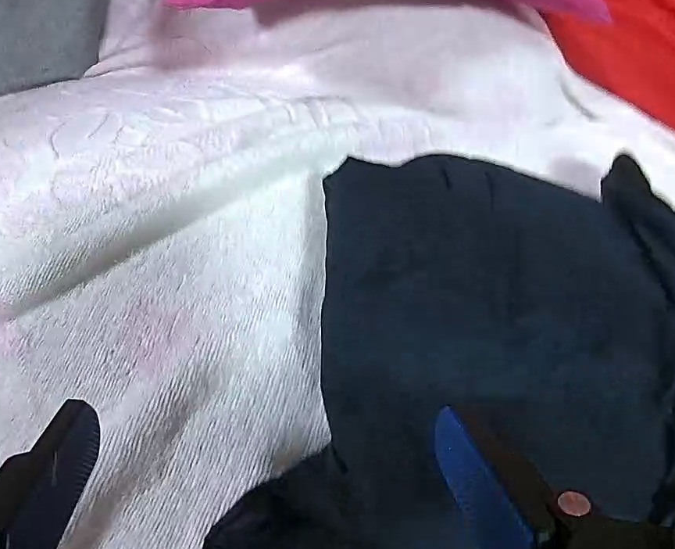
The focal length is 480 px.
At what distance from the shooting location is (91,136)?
10.64 inches

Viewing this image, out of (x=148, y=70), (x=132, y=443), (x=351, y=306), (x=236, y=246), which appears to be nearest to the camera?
(x=132, y=443)

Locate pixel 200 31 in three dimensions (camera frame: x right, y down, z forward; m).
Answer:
(-0.112, -0.212, 0.366)

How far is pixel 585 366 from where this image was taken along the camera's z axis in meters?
0.18

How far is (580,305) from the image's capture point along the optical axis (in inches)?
7.99

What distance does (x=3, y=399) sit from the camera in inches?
6.12

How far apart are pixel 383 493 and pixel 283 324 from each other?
0.302 ft

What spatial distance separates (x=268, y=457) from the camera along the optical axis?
17.3 cm

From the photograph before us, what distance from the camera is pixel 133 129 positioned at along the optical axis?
0.920 ft

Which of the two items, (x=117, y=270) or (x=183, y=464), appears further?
(x=117, y=270)

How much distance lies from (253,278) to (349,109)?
17.4 cm

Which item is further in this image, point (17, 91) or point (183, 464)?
point (17, 91)

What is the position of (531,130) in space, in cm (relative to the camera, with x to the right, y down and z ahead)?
(18.3, -13.1, 40.5)

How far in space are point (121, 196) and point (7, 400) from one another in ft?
0.42

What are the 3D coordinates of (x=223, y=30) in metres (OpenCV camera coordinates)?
(-0.092, -0.210, 0.366)

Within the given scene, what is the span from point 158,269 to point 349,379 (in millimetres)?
106

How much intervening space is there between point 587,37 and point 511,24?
0.877 ft

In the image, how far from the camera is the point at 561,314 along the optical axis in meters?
0.20

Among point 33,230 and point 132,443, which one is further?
point 33,230

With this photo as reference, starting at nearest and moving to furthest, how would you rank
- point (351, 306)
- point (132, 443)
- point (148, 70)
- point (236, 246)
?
point (132, 443) < point (351, 306) < point (236, 246) < point (148, 70)

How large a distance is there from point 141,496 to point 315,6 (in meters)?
0.39

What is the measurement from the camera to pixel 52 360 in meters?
0.17

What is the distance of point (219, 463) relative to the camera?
0.544ft
